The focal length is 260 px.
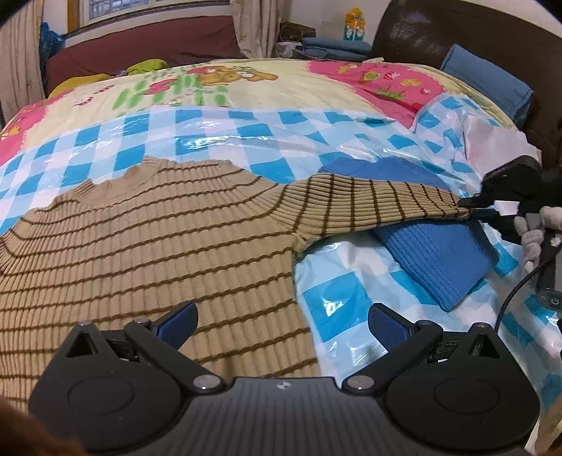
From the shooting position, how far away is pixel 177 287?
222 millimetres

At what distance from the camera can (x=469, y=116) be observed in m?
0.494

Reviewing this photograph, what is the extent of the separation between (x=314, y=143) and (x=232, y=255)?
0.825 ft

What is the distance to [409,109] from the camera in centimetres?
62.1

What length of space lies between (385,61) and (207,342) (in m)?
1.431

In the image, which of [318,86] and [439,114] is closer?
[439,114]

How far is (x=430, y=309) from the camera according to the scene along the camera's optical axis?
22.6cm

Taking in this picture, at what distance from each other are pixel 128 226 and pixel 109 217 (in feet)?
0.124

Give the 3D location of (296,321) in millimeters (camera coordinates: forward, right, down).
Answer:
(206, 12, 64)

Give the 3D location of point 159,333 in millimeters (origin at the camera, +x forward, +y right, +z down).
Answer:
(95, -51, 38)

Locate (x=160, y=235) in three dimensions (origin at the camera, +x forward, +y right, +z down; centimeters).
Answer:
(25.8, -13.0, -0.7)

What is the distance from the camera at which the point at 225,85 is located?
662 millimetres

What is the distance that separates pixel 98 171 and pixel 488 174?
1.840 ft

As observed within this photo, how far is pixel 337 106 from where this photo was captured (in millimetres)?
599

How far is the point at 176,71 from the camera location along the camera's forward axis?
0.818m

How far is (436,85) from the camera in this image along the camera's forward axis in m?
0.602

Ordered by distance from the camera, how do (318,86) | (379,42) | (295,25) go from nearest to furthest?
(318,86), (379,42), (295,25)

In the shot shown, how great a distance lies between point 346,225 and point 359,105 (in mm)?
523

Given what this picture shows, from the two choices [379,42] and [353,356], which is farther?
[379,42]

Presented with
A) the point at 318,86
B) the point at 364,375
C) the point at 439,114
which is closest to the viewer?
the point at 364,375

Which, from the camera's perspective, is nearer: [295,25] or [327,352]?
[327,352]

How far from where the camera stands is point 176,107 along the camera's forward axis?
0.466 m

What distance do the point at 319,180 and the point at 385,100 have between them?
0.582 meters
